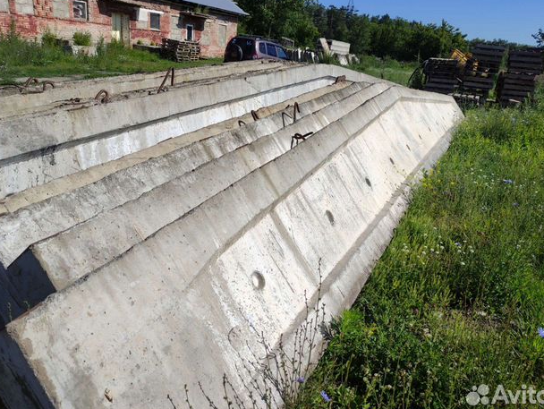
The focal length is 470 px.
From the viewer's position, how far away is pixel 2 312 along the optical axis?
2.03 m

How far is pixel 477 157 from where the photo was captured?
23.7ft

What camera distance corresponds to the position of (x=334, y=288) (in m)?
3.25

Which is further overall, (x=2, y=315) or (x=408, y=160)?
(x=408, y=160)

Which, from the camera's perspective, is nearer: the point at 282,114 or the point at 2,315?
the point at 2,315

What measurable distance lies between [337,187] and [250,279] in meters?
1.78

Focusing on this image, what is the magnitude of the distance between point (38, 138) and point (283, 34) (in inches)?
1499

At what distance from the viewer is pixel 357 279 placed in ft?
11.6

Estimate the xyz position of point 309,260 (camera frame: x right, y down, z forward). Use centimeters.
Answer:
(25, 38, 320)

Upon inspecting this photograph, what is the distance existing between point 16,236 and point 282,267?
1466 millimetres

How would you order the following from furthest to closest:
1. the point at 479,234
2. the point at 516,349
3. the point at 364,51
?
the point at 364,51 → the point at 479,234 → the point at 516,349

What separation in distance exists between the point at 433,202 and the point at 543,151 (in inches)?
149

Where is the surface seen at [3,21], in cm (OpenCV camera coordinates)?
(-997, -680, 1745)

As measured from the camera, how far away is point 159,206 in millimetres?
2543

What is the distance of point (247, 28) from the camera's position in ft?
129

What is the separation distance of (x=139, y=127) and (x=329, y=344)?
2.99 metres

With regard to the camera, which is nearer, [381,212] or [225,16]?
[381,212]

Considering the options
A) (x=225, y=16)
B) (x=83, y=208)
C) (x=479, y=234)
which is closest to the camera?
(x=83, y=208)

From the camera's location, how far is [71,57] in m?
16.6

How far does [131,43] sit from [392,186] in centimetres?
2171

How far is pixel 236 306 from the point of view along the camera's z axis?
244cm

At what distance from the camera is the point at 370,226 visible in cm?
426

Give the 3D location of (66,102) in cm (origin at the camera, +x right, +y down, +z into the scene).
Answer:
(-198, -98, 453)
